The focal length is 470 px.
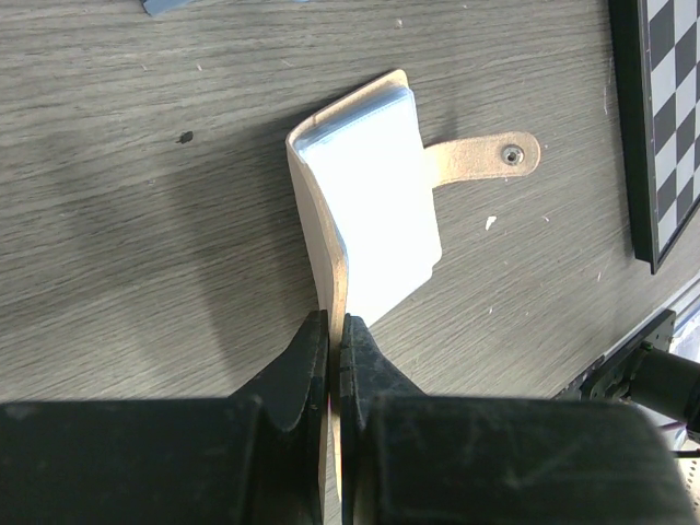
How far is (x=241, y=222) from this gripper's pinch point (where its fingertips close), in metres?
0.061

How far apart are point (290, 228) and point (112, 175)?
7.3cm

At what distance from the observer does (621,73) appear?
13.18 inches

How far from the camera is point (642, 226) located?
1.363 feet

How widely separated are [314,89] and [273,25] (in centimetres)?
2.8

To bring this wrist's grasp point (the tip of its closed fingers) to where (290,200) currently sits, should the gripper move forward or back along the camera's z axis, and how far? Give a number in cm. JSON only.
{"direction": "forward", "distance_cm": 4.7}

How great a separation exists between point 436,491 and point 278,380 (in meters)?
0.063

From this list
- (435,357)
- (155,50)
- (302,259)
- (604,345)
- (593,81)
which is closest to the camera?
(155,50)

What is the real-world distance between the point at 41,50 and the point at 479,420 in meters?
0.155

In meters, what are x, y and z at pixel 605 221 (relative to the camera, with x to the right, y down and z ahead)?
(0.211, -0.034, 0.393)

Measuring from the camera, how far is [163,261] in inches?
6.65

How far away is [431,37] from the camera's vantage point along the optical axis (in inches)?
8.74

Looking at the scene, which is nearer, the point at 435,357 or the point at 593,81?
the point at 435,357

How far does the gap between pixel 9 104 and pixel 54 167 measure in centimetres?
2.0

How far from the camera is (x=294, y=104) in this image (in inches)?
7.31

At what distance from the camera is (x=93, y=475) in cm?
3.0

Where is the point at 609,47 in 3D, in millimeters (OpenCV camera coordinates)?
(178, -148, 326)

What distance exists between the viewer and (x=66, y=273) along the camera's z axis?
5.88 inches

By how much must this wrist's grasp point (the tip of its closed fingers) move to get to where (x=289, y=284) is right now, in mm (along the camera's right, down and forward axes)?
(-20, -9, 57)

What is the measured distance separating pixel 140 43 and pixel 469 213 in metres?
0.191

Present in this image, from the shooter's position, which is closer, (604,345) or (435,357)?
(435,357)

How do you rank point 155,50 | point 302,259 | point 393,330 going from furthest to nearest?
1. point 393,330
2. point 302,259
3. point 155,50

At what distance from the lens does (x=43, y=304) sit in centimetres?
14.7

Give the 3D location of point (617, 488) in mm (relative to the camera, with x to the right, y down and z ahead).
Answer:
(17, 15, 30)

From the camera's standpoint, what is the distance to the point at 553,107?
0.302 m

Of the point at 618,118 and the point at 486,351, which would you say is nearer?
the point at 486,351

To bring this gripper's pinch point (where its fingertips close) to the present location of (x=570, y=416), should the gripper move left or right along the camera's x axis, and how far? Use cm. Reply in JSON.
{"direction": "right", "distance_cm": 2.2}
